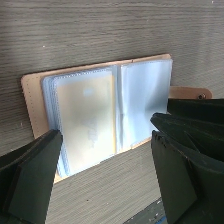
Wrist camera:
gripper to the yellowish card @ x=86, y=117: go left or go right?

left

